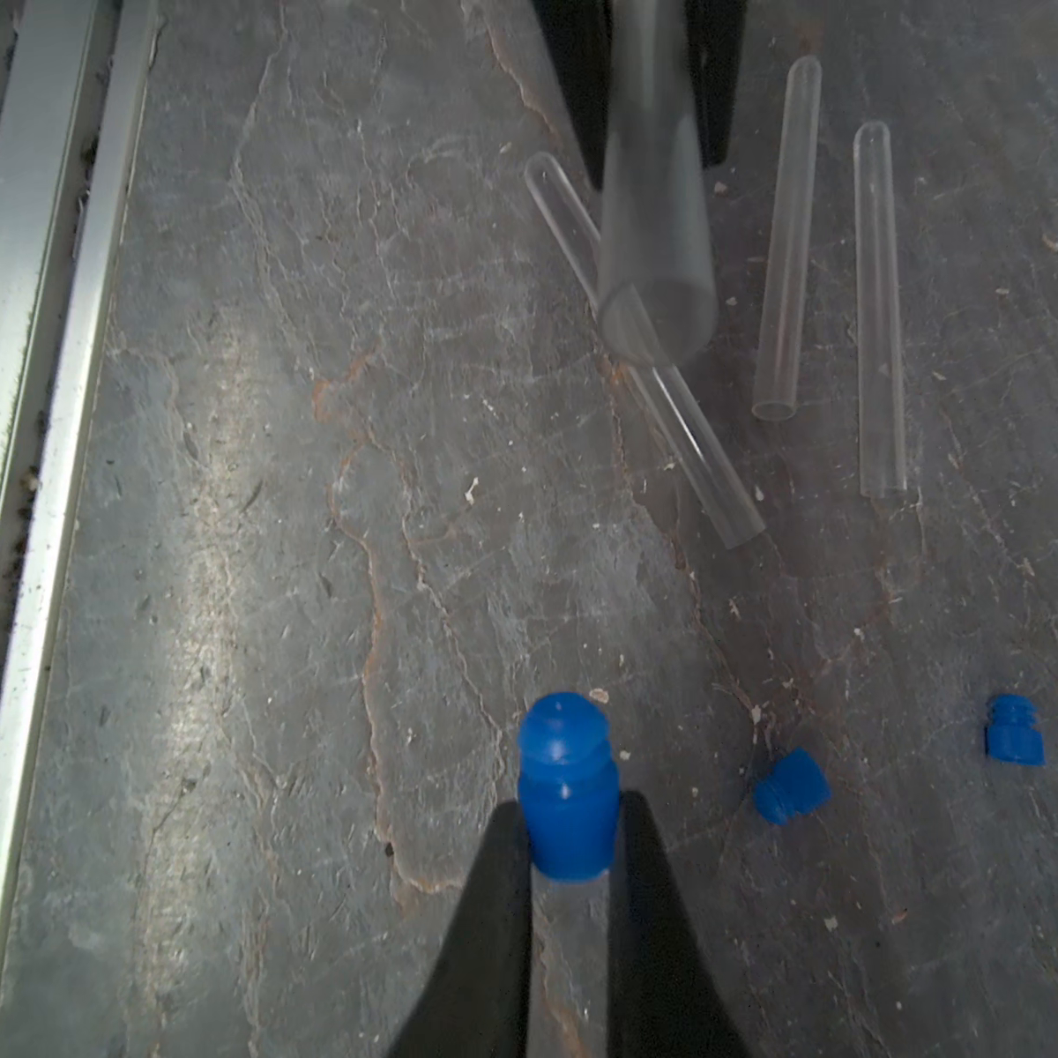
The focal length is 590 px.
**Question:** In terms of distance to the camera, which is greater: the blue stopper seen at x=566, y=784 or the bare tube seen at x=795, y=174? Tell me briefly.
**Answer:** My answer is the bare tube.

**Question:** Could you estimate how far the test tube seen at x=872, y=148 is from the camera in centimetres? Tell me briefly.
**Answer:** 25 centimeters from the camera.

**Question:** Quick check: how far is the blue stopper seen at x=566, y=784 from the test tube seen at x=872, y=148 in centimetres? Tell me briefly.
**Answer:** 28 centimeters or so.

